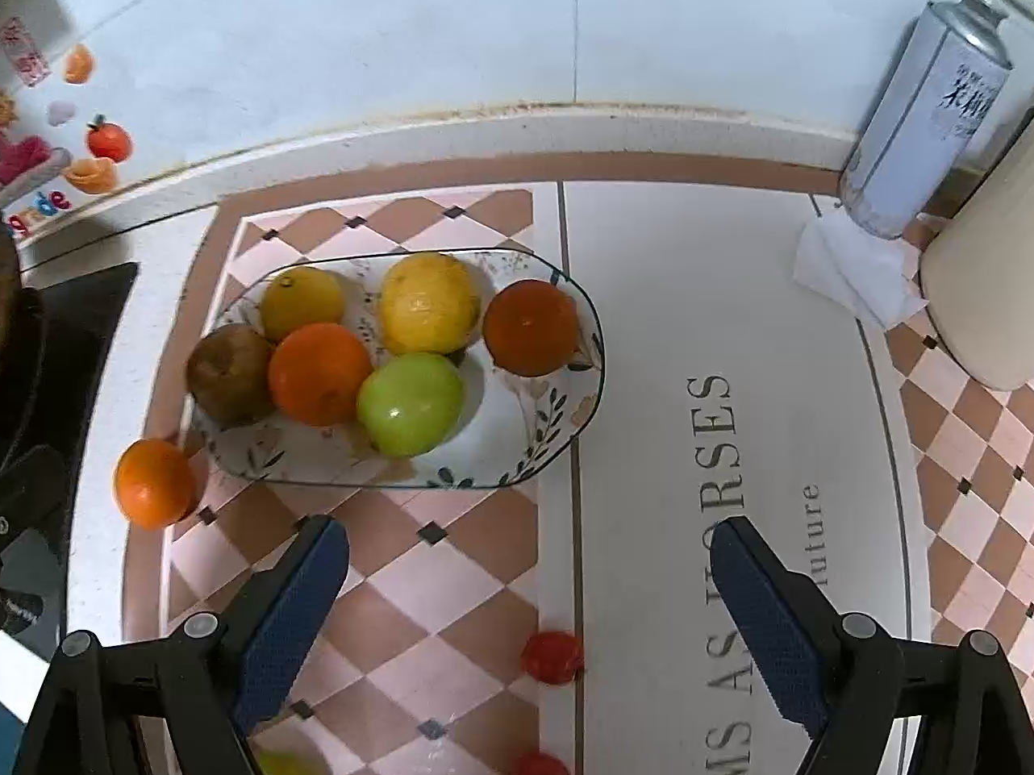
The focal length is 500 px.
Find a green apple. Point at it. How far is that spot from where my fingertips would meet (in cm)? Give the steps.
Where the fingertips would meet: at (531, 522), depth ≈ 12.9 cm
Green apple: at (411, 402), depth ≈ 25.3 cm
Forward = object depth - fingertip depth = 25.3 - 12.9 = 12.4 cm
Right of the fingertips ≈ -6.1 cm
Down from the fingertips ≈ -2.7 cm
Total distance = sqrt(forward^2 + right^2 + down^2) = sqrt(12.4^2 + (-6.1)^2 + (-2.7)^2) = 14.1 cm
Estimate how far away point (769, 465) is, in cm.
28.6
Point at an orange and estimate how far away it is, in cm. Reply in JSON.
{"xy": [318, 370], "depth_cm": 26.1}
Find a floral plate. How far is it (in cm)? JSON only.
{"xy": [514, 424], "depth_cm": 29.6}
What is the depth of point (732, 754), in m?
0.22
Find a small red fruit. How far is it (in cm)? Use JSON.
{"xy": [551, 654], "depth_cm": 23.1}
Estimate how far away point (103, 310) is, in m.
0.36
